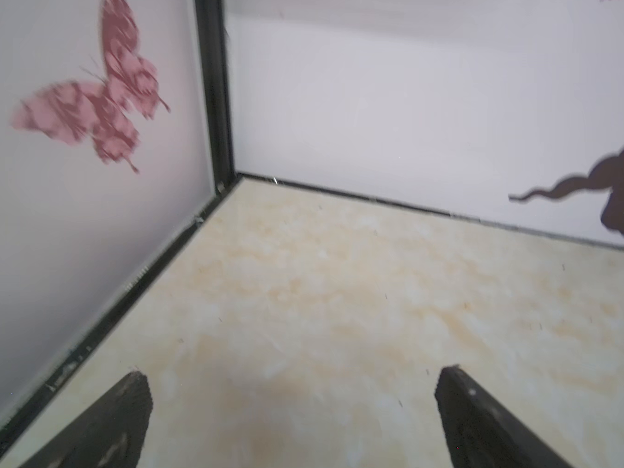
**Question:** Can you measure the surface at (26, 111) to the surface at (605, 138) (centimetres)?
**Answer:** 63.4 cm

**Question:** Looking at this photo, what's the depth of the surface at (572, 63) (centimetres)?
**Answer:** 38.7 cm

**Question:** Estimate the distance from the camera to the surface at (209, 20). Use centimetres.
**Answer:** 40.6 cm

